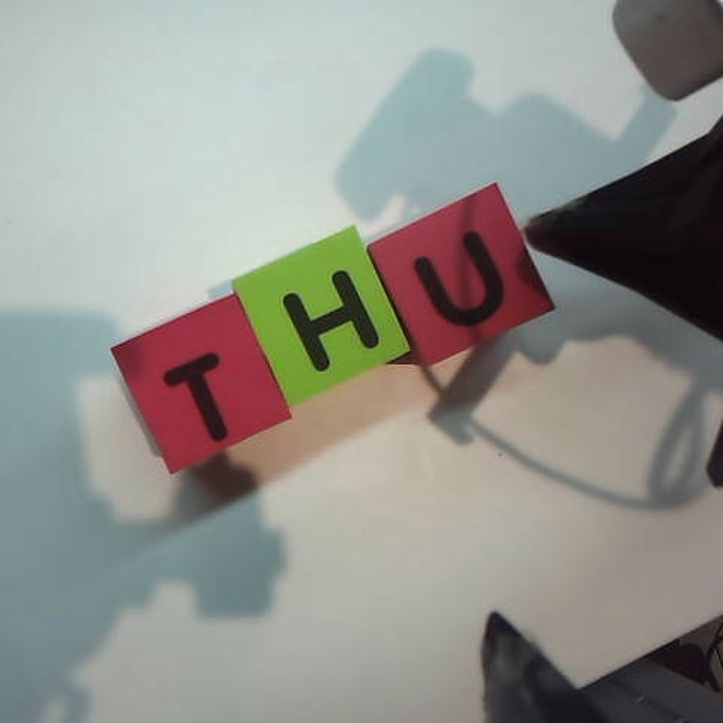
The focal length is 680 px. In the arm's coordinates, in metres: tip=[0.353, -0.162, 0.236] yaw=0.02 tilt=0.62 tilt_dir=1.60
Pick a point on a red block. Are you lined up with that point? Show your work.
Red block: at (207, 392)
Going straight down, the gripper lands at: (256, 504)
Gap right in the picture ≈ -0.017 m
Gap up in the picture ≈ 0.044 m
Picture right, in the arm's axes = (cos(yaw), sin(yaw)) = (cos(0.02), sin(0.02)) = (1.000, 0.020)
Picture up, in the arm's axes = (-sin(yaw), cos(yaw)) = (-0.020, 1.000)
Move = gap right × picture right + gap up × picture up = -0.017 × (1.000, 0.020) + 0.044 × (-0.020, 1.000) = (-0.018, 0.044) m
New position = tip + move = (0.353, -0.162) + (-0.018, 0.044) = (0.335, -0.118) m
Length of the move = √((-0.018)² + 0.044²) = 0.048 m
Lined up (within 0.02 m)? 0.048 ≥ 0.02, so no
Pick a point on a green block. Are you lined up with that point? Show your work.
Green block: at (323, 286)
Going straight down, the gripper lands at: (256, 504)
Gap right in the picture ≈ 0.024 m
Gap up in the picture ≈ 0.085 m
Picture right, in the arm's axes = (cos(yaw), sin(yaw)) = (cos(0.02), sin(0.02)) = (1.000, 0.020)
Picture up, in the arm's axes = (-sin(yaw), cos(yaw)) = (-0.020, 1.000)
Move = gap right × picture right + gap up × picture up = 0.024 × (1.000, 0.020) + 0.085 × (-0.020, 1.000) = (0.022, 0.085) m
New position = tip + move = (0.353, -0.162) + (0.022, 0.085) = (0.375, -0.077) m
Length of the move = √(0.022² + 0.085²) = 0.088 m
Lined up (within 0.02 m)? 0.088 ≥ 0.02, so no
